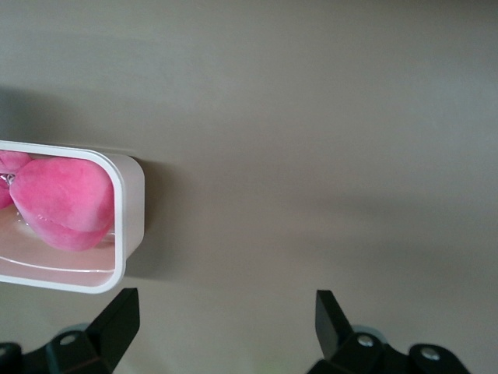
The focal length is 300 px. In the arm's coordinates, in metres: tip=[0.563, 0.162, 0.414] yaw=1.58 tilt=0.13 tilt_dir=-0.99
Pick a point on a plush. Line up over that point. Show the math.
Plush: pixel (63, 202)
Going straight down, the gripper lands at: (267, 179)
Offset right in the image ≈ -0.311 m
Offset up in the image ≈ -0.016 m
Image right, in the arm's axes = (cos(yaw), sin(yaw)) = (cos(1.58), sin(1.58)) = (-0.009, 1.000)
Image up, in the arm's axes = (-sin(yaw), cos(yaw)) = (-1.000, -0.009)
Move = offset right · image right + offset up · image up = -0.311 · (-0.009, 1.000) + (-0.016) · (-1.000, -0.009) = (0.019, -0.311) m
New position = tip + move = (0.563, 0.162) + (0.019, -0.311) = (0.582, -0.149) m
Length of the move = √(0.019² + (-0.311)²) = 0.312 m
Already lined up (within 0.02 m)? 0.312 ≥ 0.02, so no
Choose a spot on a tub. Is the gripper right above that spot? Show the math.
Tub: pixel (117, 226)
Going straight down, the gripper lands at: (267, 179)
Offset right in the image ≈ -0.217 m
Offset up in the image ≈ -0.049 m
Image right, in the arm's axes = (cos(yaw), sin(yaw)) = (cos(1.58), sin(1.58)) = (-0.009, 1.000)
Image up, in the arm's axes = (-sin(yaw), cos(yaw)) = (-1.000, -0.009)
Move = offset right · image right + offset up · image up = -0.217 · (-0.009, 1.000) + (-0.049) · (-1.000, -0.009) = (0.051, -0.217) m
New position = tip + move = (0.563, 0.162) + (0.051, -0.217) = (0.614, -0.055) m
Length of the move = √(0.051² + (-0.217)²) = 0.223 m
Lined up (within 0.02 m)? 0.223 ≥ 0.02, so no
